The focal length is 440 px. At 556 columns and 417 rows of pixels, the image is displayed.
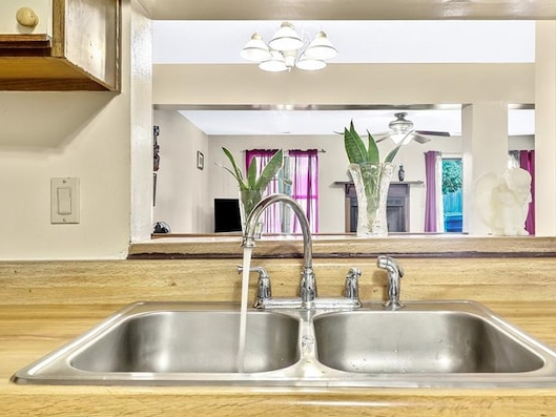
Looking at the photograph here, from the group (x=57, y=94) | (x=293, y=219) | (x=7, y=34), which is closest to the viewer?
(x=7, y=34)

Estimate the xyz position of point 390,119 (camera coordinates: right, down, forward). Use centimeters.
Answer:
(147, -116, 572)

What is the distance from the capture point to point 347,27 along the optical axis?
117 inches

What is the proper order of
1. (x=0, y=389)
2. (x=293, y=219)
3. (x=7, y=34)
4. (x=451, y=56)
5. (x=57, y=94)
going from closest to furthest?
(x=0, y=389) < (x=7, y=34) < (x=57, y=94) < (x=451, y=56) < (x=293, y=219)

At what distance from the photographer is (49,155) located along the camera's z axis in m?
1.05

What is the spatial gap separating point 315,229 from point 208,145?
214 cm

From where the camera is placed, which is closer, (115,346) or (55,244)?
(115,346)

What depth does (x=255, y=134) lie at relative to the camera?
7.04 meters

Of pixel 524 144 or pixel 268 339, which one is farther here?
pixel 524 144

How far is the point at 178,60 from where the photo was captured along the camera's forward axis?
3.61 meters

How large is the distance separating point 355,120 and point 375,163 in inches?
195

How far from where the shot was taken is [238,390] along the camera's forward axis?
512 mm

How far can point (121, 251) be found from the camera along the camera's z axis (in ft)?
3.42

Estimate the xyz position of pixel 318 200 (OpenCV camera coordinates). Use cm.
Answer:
(66, -13, 707)

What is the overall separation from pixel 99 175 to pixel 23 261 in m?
0.26

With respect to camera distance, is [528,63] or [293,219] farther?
[293,219]

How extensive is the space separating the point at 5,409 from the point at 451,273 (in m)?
0.86

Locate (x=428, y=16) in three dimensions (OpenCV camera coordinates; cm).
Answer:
(39, -49, 113)

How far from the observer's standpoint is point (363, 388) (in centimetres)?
51

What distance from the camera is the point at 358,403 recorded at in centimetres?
49

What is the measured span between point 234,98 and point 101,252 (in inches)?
110

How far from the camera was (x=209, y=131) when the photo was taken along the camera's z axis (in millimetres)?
6783

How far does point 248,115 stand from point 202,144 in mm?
1358
